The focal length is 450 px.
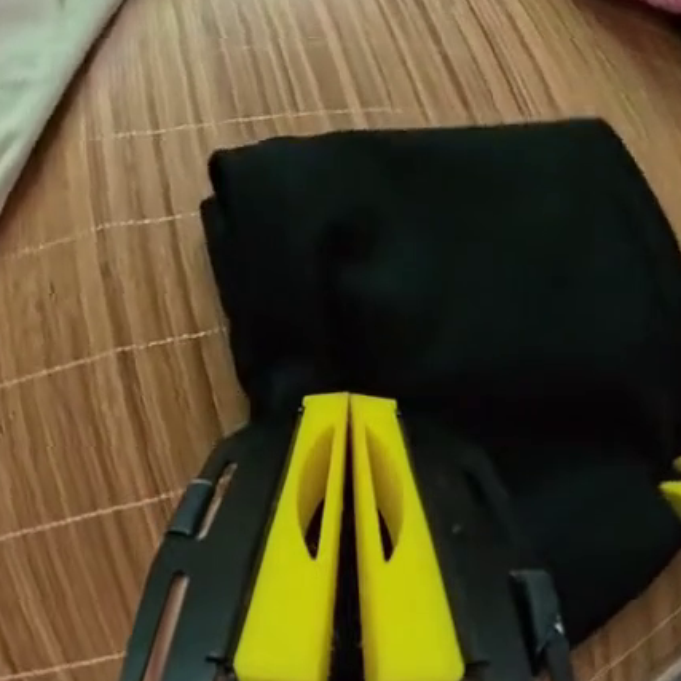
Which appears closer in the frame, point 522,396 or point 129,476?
point 129,476

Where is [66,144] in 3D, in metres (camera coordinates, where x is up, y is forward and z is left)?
(0.100, 0.187, 0.132)

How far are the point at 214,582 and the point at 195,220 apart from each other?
0.167 metres

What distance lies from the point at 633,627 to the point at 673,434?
0.421ft

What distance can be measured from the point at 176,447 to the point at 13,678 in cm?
13.4

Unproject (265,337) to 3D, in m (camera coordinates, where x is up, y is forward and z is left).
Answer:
(0.002, 0.174, 0.029)

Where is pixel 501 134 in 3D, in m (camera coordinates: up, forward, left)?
(0.109, 0.216, -0.082)

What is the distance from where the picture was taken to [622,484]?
0.687 feet

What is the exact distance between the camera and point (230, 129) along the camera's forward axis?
8.30 inches

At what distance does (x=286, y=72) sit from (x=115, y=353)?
17.2cm

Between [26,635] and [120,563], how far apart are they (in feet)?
0.193

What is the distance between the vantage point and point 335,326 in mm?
176

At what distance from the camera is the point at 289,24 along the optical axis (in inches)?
9.23

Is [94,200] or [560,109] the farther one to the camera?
[560,109]

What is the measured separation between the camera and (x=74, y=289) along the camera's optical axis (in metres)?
0.176

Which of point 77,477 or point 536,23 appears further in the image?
point 536,23

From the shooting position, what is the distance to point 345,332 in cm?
17.7

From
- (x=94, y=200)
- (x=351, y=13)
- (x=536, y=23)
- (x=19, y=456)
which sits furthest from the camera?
(x=536, y=23)

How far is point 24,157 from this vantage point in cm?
17.0

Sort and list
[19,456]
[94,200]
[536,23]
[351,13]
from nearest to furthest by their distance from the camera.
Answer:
[19,456] → [94,200] → [351,13] → [536,23]

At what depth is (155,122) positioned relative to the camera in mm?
202

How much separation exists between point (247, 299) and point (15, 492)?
127mm

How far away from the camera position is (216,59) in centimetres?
21.8
